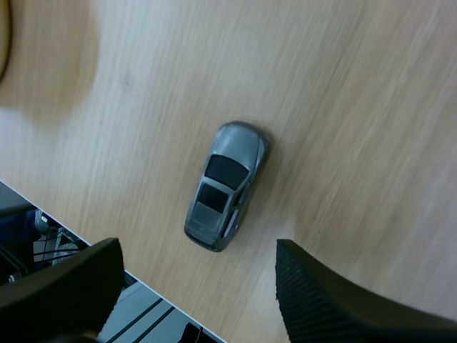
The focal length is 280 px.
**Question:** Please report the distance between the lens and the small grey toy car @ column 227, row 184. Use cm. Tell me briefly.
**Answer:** From the lens, the small grey toy car @ column 227, row 184 is about 13 cm away.

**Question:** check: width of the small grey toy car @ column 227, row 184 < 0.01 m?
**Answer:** no

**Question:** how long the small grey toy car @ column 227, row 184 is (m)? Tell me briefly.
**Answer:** End to end, the small grey toy car @ column 227, row 184 spans about 0.07 m.

